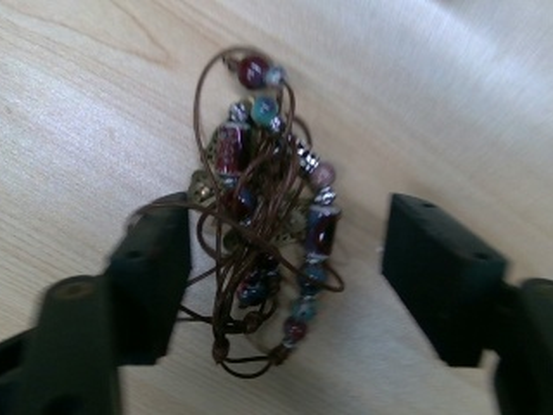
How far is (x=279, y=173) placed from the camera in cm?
9.5

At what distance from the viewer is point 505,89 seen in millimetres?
112

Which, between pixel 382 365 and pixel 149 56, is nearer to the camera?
pixel 149 56

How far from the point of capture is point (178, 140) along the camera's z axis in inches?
4.62

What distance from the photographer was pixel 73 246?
0.125 metres

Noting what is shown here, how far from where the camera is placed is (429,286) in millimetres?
80

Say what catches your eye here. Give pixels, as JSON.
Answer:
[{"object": "bracelet", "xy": [263, 208]}]

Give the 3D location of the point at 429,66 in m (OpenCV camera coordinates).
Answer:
(0.044, -0.041, 0.111)

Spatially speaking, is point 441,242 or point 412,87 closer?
point 441,242

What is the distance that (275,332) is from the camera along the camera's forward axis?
0.131 meters

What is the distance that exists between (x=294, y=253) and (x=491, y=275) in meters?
0.057

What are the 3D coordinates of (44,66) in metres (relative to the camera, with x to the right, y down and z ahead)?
(-0.073, -0.044, 0.113)

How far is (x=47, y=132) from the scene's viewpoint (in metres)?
0.118

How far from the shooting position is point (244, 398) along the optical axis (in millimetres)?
137

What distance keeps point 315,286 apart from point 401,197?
0.039 metres

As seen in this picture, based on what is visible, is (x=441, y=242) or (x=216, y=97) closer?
(x=441, y=242)

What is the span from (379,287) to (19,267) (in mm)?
125

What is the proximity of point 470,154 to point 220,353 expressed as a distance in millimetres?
103
